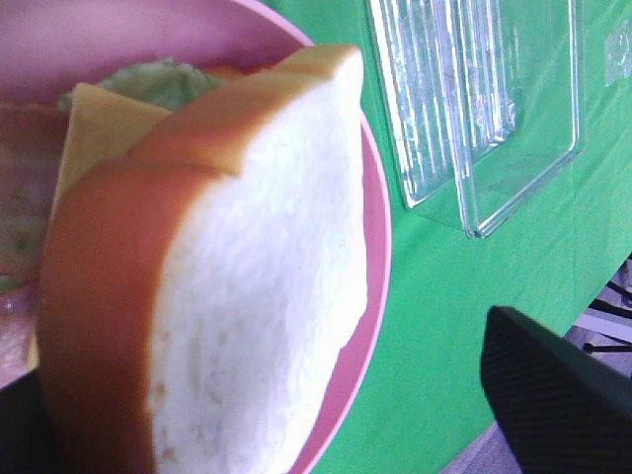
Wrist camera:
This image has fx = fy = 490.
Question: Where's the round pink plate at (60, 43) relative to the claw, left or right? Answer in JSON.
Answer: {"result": "left"}

